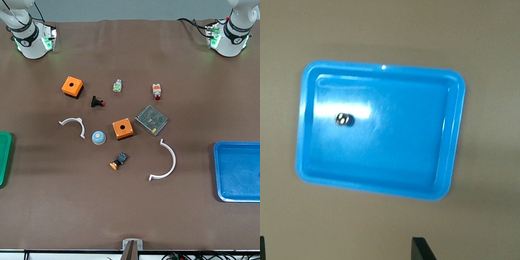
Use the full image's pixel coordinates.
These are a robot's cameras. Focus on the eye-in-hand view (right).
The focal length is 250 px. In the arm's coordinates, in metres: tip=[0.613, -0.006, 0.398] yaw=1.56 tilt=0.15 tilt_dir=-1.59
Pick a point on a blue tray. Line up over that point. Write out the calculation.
Blue tray: pixel (403, 148)
Where the gripper would land: (376, 168)
Offset right in the image ≈ 0.061 m
Offset up in the image ≈ 0.046 m
Image right, in the arm's axes = (cos(yaw), sin(yaw)) = (cos(1.56), sin(1.56)) = (0.011, 1.000)
Image up, in the arm's axes = (-sin(yaw), cos(yaw)) = (-1.000, 0.011)
Move = offset right * image right + offset up * image up = 0.061 * (0.011, 1.000) + 0.046 * (-1.000, 0.011) = (-0.045, 0.062) m
Target = tip + move = (0.613, -0.006) + (-0.045, 0.062) = (0.568, 0.056) m
Distance to move = sqrt((-0.045)^2 + 0.062^2) = 0.077 m
Lined up to begin with (within 0.02 m)? 0.077 >= 0.02, so no
